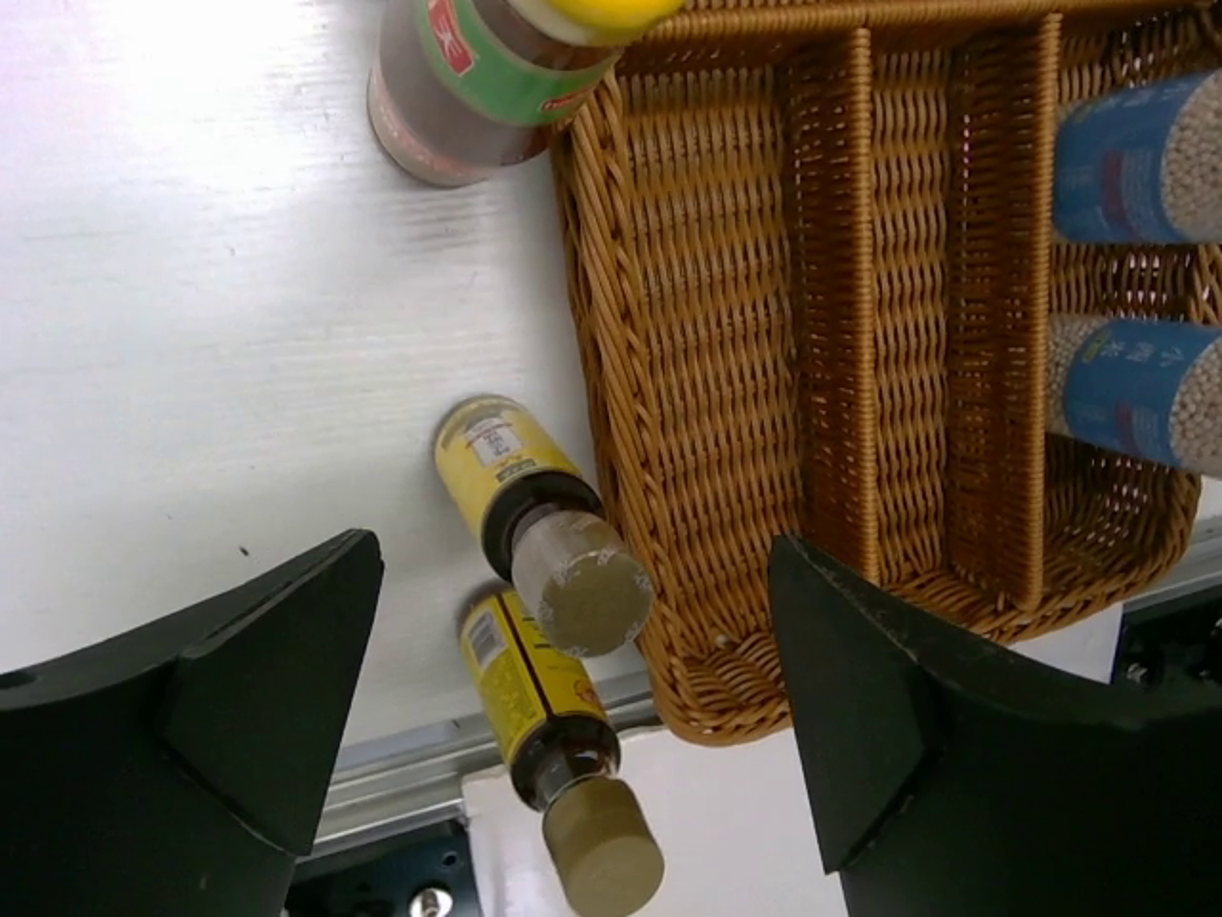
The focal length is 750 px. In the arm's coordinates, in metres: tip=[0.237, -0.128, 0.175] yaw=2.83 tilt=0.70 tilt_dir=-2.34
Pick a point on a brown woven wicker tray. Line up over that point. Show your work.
Brown woven wicker tray: pixel (816, 268)
Spot straight below the gripper: (467, 434)
Offset right in the picture ≈ 0.150 m
Offset up in the picture ≈ 0.053 m
Picture right, in the arm's axes = (cos(yaw), sin(yaw)) = (cos(2.83), sin(2.83)) = (-0.952, 0.307)
Picture up, in the arm's axes = (-sin(yaw), cos(yaw)) = (-0.307, -0.952)
Move = offset right × picture right + offset up × picture up = 0.150 × (-0.952, 0.307) + 0.053 × (-0.307, -0.952) = (-0.159, -0.004) m
Goal = tip + move = (0.237, -0.128) + (-0.159, -0.004) = (0.078, -0.132) m
Length of the move = √((-0.159)² + (-0.004)²) = 0.159 m
Lined up before the move (within 0.02 m)? 0.159 ≥ 0.02, so no
